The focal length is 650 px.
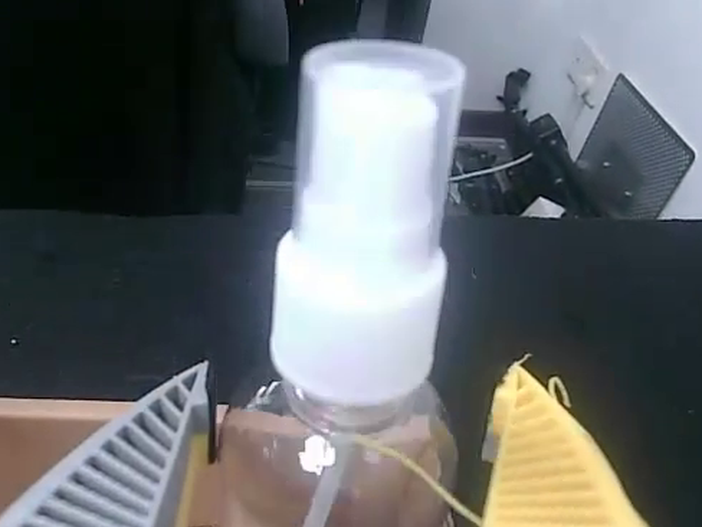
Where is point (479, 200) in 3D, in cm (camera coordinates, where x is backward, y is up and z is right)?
(-139.7, 13.0, 26.6)

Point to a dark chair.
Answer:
[259,16]

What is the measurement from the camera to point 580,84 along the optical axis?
1.397 metres

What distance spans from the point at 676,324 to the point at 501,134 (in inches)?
54.35

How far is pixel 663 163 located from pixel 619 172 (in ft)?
0.401

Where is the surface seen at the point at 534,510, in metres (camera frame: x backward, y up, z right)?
(-0.093, -0.035, 0.026)

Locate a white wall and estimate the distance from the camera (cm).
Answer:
(540, 7), 153.3 cm

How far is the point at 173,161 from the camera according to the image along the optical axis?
0.558 meters

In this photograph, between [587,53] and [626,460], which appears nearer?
[626,460]

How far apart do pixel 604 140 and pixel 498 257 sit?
110.6cm

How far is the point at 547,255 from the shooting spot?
316 millimetres

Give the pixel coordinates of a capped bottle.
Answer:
(333,511)

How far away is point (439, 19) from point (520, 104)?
298 millimetres

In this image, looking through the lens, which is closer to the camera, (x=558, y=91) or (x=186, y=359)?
(x=186, y=359)

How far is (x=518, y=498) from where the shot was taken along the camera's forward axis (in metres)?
0.096

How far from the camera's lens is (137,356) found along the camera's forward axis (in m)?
0.256

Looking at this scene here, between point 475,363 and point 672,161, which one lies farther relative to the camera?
point 672,161

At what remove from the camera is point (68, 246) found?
29.9 cm

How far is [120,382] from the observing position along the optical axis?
0.805ft

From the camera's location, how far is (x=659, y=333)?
0.287 meters
